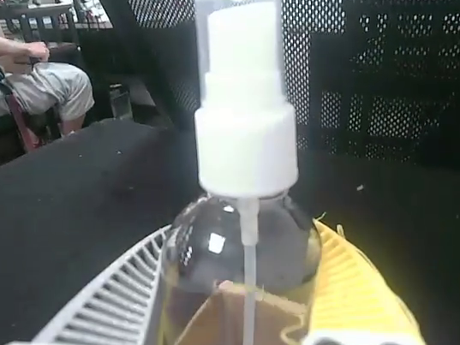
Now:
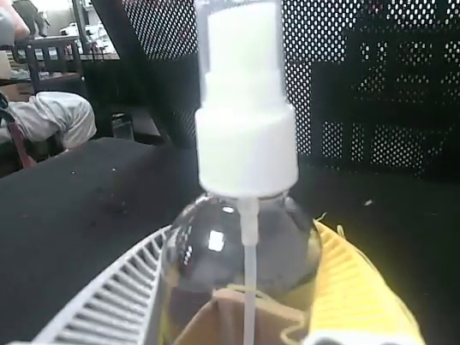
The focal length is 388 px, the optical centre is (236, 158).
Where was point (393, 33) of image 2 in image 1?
[393, 5]
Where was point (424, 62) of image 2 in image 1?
[422, 35]
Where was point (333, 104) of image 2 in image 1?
[332, 79]
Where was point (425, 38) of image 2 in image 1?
[424, 10]
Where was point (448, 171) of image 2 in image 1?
[445, 141]
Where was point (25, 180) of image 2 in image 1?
[32, 162]
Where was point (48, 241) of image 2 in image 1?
[60, 224]
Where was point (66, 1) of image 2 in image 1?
out of view
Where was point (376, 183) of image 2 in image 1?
[375, 154]
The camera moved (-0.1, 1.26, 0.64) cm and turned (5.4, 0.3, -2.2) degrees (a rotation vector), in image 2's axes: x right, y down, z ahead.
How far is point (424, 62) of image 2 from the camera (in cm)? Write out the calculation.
In image 1: (422, 35)
Lens distortion: small
With the camera's turn undone = (422, 35) rotated by (-5.4, -0.3, 2.2) degrees = (419, 81)
Disparity in y = 81 - 62 = 19 px
Pixels from centre = 81 - 158 = -77 px
Depth = (focal length * move down - pixels from centre * move ahead) / disparity = (388 * 1.26 - (-77) * 0.64) / 19 = (488.88 - (-49.28)) / 19 = 538.16 / 19 = 28.3 cm
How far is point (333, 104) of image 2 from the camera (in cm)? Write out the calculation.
In image 1: (332, 79)
Lens distortion: small
With the camera's turn undone = (332, 79) rotated by (-5.4, -0.3, 2.2) degrees = (331, 120)
Disparity in y = 120 - 104 = 16 px
Pixels from centre = 120 - 158 = -38 px
Depth = (focal length * move down - pixels from centre * move ahead) / disparity = (388 * 1.26 - (-38) * 0.64) / 16 = (488.88 - (-24.32)) / 16 = 513.2 / 16 = 32.1 cm
